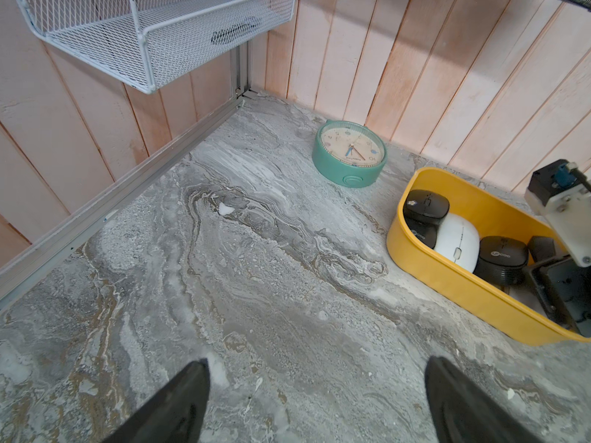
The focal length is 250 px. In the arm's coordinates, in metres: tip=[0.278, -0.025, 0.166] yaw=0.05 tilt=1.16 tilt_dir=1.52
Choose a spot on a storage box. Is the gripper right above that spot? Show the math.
Storage box: pixel (497, 219)
Going straight down, the gripper lands at: (279, 409)
Gap right in the picture ≈ 0.293 m
Gap up in the picture ≈ 0.214 m
Picture right, in the arm's axes = (cos(yaw), sin(yaw)) = (cos(0.05), sin(0.05)) = (0.999, 0.050)
Picture up, in the arm's axes = (-sin(yaw), cos(yaw)) = (-0.050, 0.999)
Move = gap right · picture right + gap up · picture up = 0.293 · (0.999, 0.050) + 0.214 · (-0.050, 0.999) = (0.282, 0.228) m
New position = tip + move = (0.278, -0.025) + (0.282, 0.228) = (0.560, 0.203) m
Length of the move = √(0.282² + 0.228²) = 0.363 m
Lined up (within 0.02 m)? 0.363 ≥ 0.02, so no
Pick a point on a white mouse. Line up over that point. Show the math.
White mouse: pixel (457, 236)
Going straight down, the gripper lands at: (279, 409)
Gap right in the picture ≈ 0.205 m
Gap up in the picture ≈ 0.168 m
Picture right, in the arm's axes = (cos(yaw), sin(yaw)) = (cos(0.05), sin(0.05)) = (0.999, 0.050)
Picture up, in the arm's axes = (-sin(yaw), cos(yaw)) = (-0.050, 0.999)
Move = gap right · picture right + gap up · picture up = 0.205 · (0.999, 0.050) + 0.168 · (-0.050, 0.999) = (0.196, 0.178) m
New position = tip + move = (0.278, -0.025) + (0.196, 0.178) = (0.474, 0.153) m
Length of the move = √(0.196² + 0.178²) = 0.265 m
Lined up before moving (within 0.02 m)? 0.265 ≥ 0.02, so no
